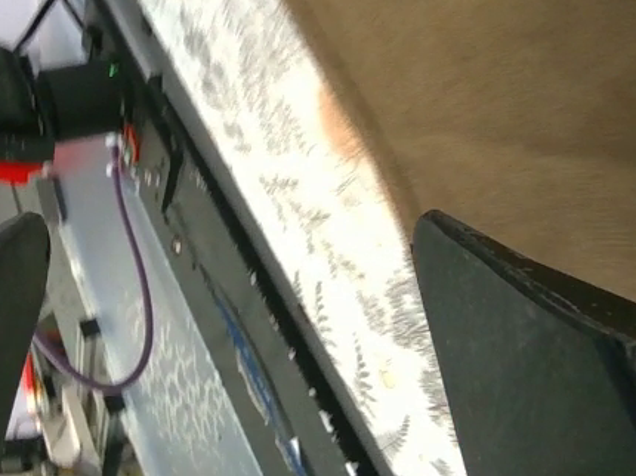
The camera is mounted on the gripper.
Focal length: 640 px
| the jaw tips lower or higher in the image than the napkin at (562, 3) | lower |
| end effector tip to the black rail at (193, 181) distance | 28.6 cm |
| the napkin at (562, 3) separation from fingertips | 10.5 cm |
